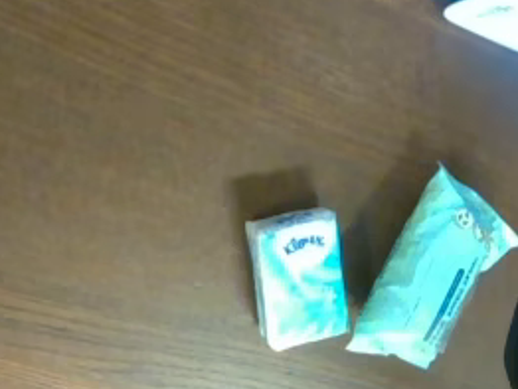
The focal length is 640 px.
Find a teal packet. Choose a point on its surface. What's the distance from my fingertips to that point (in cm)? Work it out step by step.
Where the fingertips would meet: pixel (190, 334), depth ≈ 9.5 cm
Teal packet: pixel (455, 241), depth ≈ 40.0 cm
Ahead = object depth - fingertip depth = 40.0 - 9.5 = 30.5 cm
Right of the fingertips ≈ 16.3 cm
Down from the fingertips ≈ 5.0 cm
Straight-line distance = sqrt(ahead^2 + right^2 + down^2) = sqrt(30.5^2 + 16.3^2 + 5.0^2) = 34.9 cm
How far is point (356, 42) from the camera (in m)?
0.416
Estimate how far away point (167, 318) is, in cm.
39.5
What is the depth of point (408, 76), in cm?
42.6
